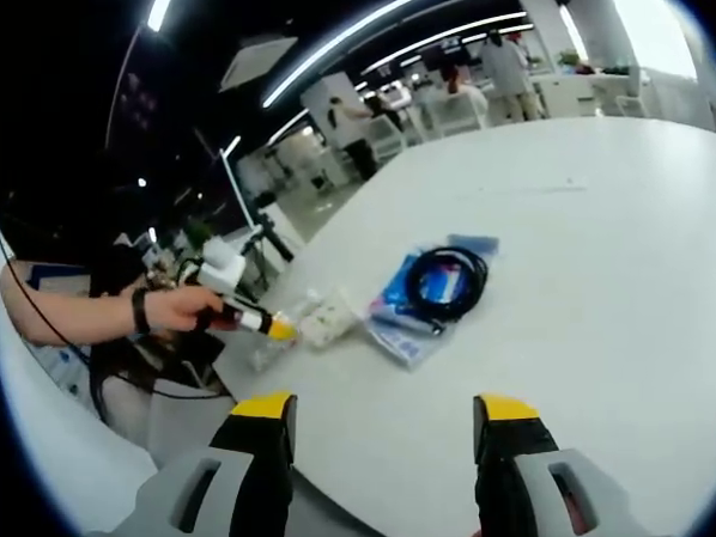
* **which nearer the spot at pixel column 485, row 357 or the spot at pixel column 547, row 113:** spot at pixel column 485, row 357
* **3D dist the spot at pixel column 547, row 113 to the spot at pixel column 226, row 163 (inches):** 125
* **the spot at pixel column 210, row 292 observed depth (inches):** 13
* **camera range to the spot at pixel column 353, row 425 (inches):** 10
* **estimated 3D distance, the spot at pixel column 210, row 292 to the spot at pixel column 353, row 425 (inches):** 11
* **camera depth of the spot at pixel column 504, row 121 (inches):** 87
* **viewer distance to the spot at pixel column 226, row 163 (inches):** 21
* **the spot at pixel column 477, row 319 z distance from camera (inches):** 11
